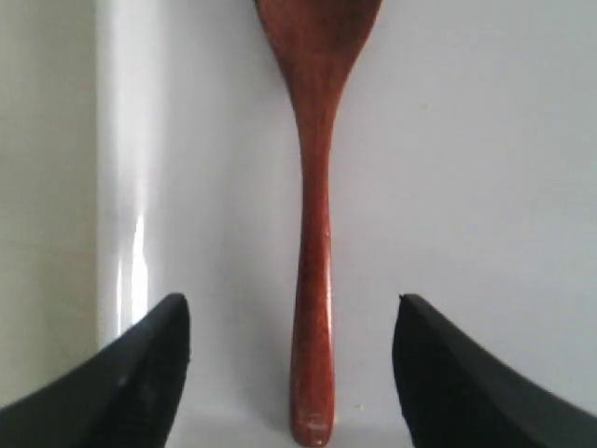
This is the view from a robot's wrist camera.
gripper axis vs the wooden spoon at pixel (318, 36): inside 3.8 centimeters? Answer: no
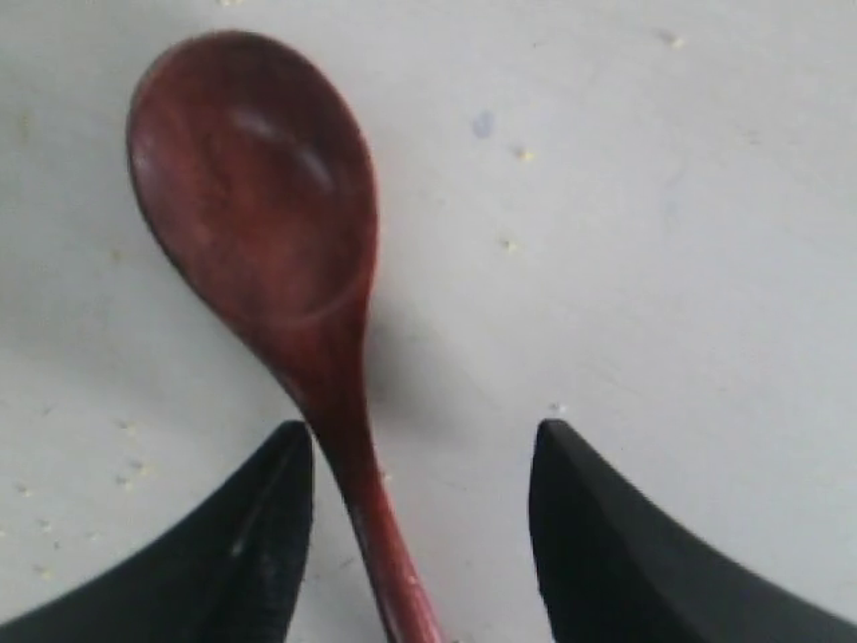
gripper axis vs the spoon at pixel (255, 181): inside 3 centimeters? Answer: no
